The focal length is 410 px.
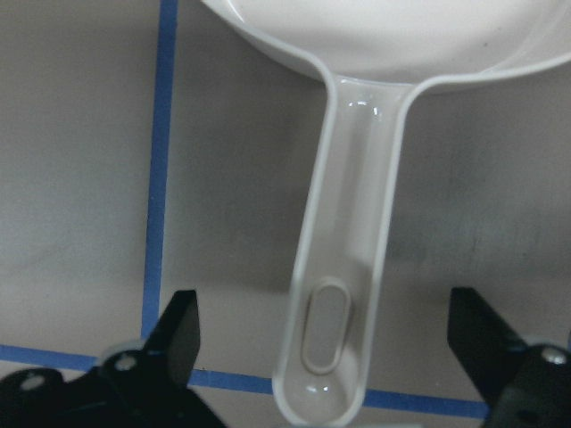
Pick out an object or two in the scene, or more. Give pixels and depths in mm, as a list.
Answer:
- dustpan handle (343, 267): 200 mm

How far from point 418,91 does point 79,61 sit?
0.187 m

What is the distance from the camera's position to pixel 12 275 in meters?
0.231

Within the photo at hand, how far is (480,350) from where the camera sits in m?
0.122

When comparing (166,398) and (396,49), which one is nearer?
(166,398)

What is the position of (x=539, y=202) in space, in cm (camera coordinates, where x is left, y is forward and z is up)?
(-13.3, 21.9, 0.6)

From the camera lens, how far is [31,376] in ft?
0.315

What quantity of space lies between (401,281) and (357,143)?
78mm

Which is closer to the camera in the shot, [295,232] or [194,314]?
[194,314]

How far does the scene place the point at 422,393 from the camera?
217 mm

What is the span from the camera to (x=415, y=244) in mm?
221

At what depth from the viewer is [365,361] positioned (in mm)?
189

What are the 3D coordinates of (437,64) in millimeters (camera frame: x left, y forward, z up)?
(-79, 219, 79)

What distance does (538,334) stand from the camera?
215 millimetres

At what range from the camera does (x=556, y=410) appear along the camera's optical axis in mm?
88

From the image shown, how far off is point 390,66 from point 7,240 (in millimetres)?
233

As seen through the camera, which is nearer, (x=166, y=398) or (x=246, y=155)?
(x=166, y=398)

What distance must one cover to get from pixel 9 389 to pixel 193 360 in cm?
5.1
